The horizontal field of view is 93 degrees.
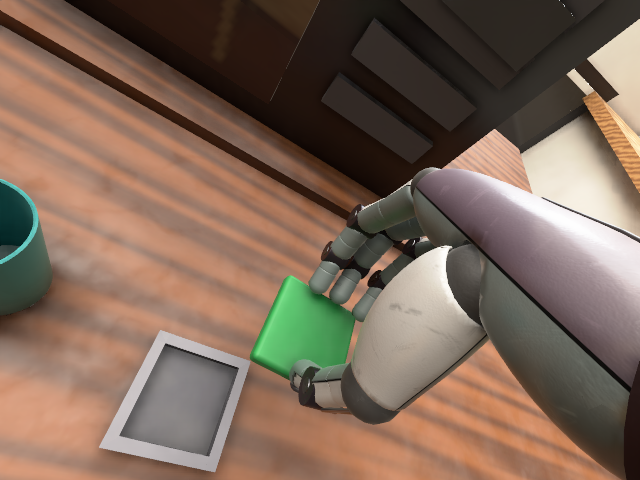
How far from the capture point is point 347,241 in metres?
0.181

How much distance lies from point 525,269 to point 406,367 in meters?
0.042

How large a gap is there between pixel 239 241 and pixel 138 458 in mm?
196

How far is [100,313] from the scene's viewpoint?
240 mm

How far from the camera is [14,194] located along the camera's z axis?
175mm

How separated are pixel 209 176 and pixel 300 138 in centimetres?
13.3

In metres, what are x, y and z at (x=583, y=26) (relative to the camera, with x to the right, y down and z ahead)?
(0.227, -0.184, 0.262)

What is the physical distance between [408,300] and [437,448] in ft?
1.172

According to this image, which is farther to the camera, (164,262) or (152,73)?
(152,73)

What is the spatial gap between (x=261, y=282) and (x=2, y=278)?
194mm

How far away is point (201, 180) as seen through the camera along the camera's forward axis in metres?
0.340

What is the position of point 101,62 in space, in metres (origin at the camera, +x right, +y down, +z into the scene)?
(-0.230, -0.187, 0.320)

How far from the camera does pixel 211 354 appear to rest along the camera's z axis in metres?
0.257

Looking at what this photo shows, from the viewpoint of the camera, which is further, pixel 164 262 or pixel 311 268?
pixel 311 268

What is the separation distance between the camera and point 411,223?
0.161 meters

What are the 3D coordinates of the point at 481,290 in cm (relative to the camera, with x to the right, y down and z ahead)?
(3.8, 1.2, 7.2)

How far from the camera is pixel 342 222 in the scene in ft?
1.400

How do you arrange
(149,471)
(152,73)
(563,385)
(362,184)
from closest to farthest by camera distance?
(563,385) < (149,471) < (152,73) < (362,184)

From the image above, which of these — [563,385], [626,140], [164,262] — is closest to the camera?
[563,385]

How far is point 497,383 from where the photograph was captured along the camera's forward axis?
1.457ft

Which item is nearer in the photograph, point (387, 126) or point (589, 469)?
point (387, 126)

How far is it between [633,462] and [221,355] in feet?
0.857

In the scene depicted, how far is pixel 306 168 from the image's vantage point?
1.348 feet
